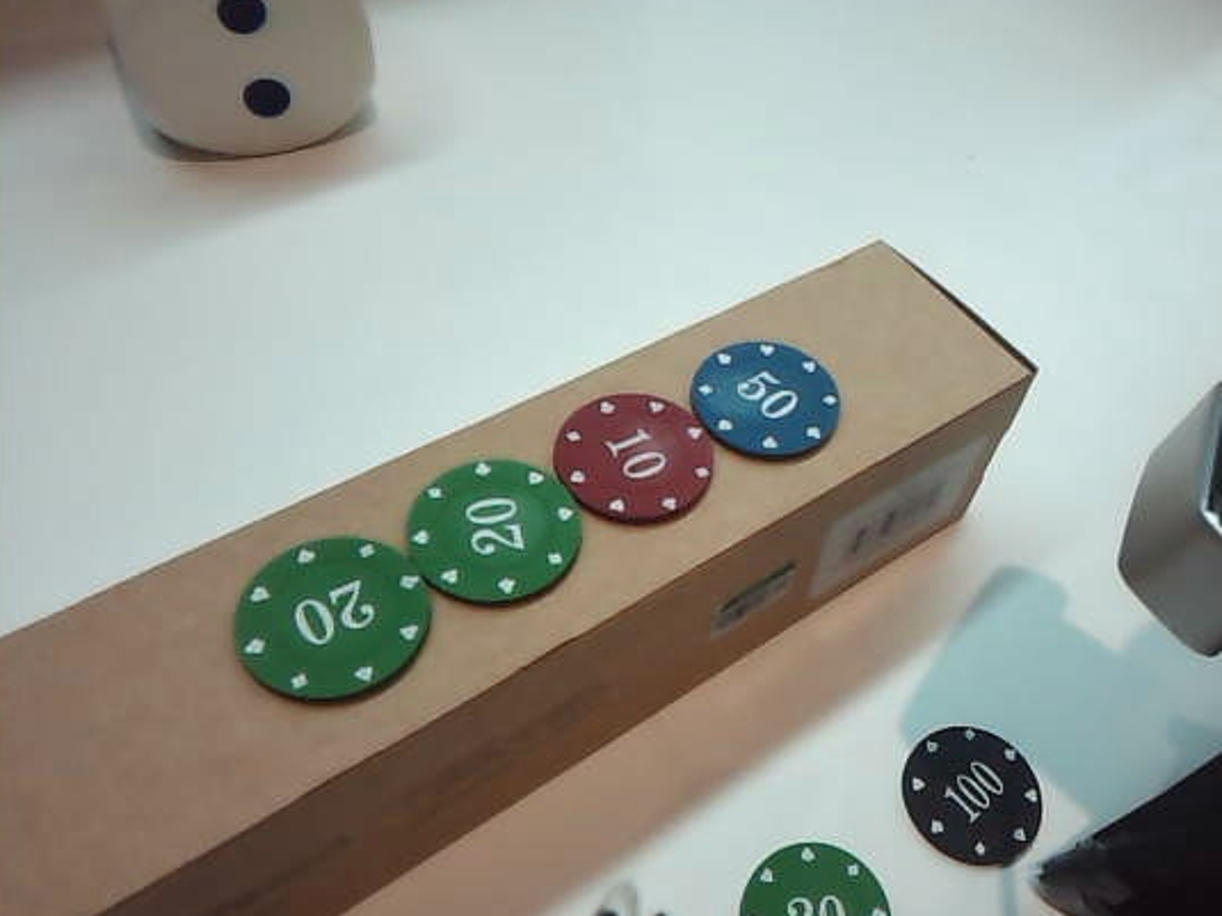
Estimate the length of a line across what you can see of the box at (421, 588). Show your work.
Physical span ≈ 8.9 cm
Edges: (352, 479), (543, 780)
Span in the image = √((543 − 352)² + (780 − 479)²) = 356 px
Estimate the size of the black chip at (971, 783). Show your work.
Physical span ≈ 3.9 cm
Edges: (971, 727), (971, 864)
Span in the image = 864 − 727 = 137 px
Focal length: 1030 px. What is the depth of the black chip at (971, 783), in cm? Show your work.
Depth = focal length × physical span ÷ span in the image = 1030 × 3.9 ÷ 137 = 29.3 cm
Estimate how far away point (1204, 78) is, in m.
0.507
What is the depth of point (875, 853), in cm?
27.5
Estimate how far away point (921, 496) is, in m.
0.301
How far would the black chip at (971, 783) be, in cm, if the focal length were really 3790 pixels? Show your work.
Depth = focal length × physical span ÷ span in the image = 3790 × 3.9 ÷ 137 = 107.9 cm
